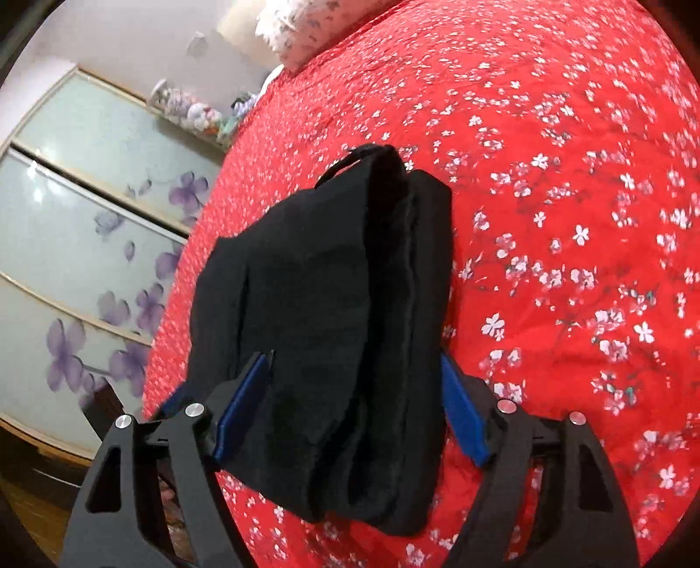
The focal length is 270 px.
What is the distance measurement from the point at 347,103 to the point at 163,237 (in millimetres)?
1776

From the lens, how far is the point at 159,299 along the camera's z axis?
4.810ft

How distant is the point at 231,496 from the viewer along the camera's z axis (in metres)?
0.169

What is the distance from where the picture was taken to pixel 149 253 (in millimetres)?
1442

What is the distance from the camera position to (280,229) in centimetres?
18.8

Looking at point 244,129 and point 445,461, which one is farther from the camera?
point 244,129

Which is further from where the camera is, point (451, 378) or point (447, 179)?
point (447, 179)

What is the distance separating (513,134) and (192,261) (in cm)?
71.0

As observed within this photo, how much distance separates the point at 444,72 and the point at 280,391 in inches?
12.69

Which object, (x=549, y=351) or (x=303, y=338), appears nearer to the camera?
(x=549, y=351)

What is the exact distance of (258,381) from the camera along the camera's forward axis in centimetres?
10.2

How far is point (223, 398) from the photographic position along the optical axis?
7.9 centimetres

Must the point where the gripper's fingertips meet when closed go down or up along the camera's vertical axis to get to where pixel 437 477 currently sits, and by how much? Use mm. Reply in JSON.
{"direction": "down", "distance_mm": 50}

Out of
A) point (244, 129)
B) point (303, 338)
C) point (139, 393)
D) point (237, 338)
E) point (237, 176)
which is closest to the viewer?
point (303, 338)

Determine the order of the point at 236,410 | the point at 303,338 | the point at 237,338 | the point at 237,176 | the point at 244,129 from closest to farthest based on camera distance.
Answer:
the point at 236,410 < the point at 303,338 < the point at 237,338 < the point at 237,176 < the point at 244,129

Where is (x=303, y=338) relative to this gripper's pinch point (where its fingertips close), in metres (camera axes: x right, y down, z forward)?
(-0.027, -0.006, 0.015)

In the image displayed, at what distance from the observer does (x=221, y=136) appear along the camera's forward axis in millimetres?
1614

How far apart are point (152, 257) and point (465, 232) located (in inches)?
76.43

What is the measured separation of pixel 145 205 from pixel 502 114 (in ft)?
6.773

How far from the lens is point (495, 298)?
11.1 centimetres

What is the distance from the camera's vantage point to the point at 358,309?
125mm

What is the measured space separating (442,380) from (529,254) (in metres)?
0.071

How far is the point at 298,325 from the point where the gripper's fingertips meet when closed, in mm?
40

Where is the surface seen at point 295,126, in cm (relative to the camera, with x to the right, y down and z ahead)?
(-11.2, -31.5, 46.1)

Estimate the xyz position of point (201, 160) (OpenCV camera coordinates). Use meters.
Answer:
(-1.230, -1.019, 1.796)

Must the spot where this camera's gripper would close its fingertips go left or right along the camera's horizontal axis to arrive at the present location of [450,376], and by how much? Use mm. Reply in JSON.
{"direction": "right", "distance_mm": 37}

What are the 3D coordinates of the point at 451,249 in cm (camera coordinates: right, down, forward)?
(5.1, -1.7, 12.9)
